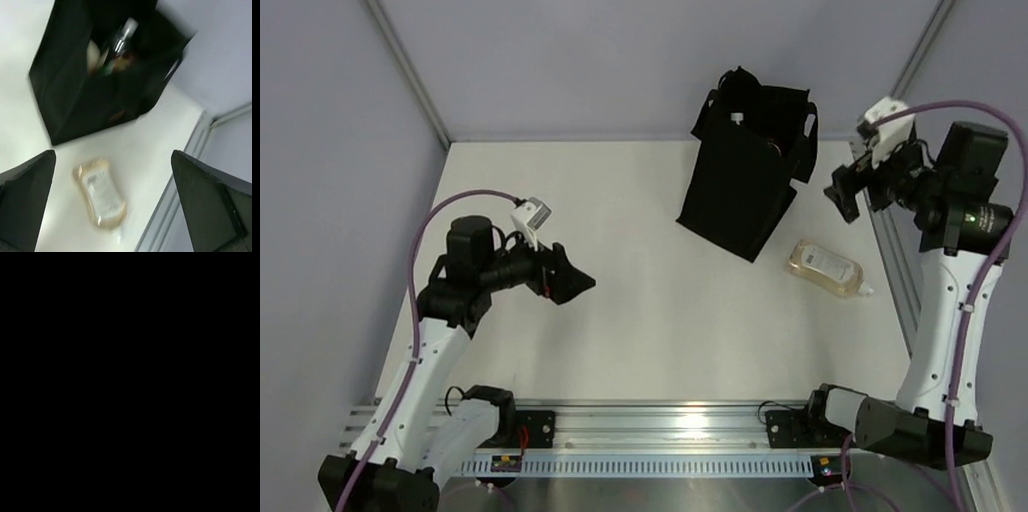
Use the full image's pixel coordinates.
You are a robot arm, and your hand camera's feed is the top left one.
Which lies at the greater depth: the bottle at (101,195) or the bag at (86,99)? the bottle
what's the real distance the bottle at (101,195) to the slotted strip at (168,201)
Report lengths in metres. about 0.203 m
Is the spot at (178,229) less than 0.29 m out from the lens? no
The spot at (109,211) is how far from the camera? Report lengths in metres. about 0.445 m
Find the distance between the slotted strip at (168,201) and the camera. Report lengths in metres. about 0.551 m
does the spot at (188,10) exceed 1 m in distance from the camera no
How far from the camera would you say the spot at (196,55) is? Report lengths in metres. about 0.602 m
